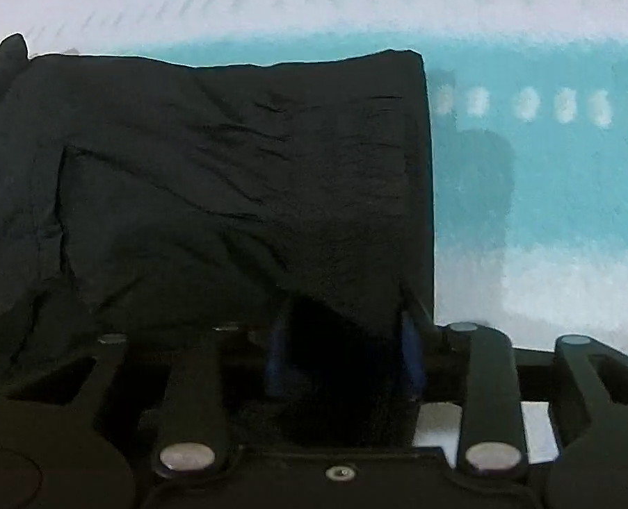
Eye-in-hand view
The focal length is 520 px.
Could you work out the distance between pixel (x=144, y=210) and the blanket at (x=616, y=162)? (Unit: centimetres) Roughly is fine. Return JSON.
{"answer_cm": 19}
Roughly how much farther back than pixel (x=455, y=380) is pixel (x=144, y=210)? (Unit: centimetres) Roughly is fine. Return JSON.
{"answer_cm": 10}
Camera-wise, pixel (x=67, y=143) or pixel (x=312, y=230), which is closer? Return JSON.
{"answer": "pixel (x=312, y=230)"}
